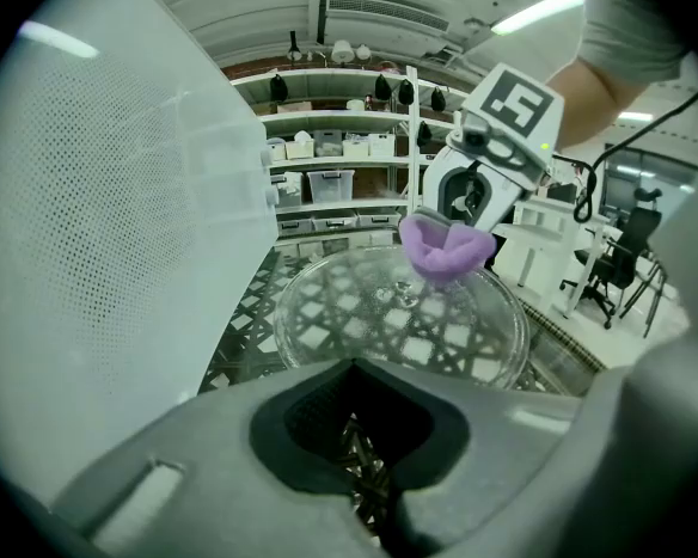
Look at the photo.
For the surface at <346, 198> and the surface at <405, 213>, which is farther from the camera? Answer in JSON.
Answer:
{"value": "surface at <405, 213>"}
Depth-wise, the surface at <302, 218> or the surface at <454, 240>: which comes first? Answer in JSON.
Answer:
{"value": "surface at <454, 240>"}
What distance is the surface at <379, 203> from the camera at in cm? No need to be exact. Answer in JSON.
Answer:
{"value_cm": 167}
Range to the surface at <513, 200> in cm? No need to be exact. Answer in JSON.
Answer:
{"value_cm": 13}
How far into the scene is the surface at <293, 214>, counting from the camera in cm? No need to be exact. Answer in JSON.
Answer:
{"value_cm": 165}
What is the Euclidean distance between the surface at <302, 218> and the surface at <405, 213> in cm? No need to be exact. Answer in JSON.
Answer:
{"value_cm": 111}
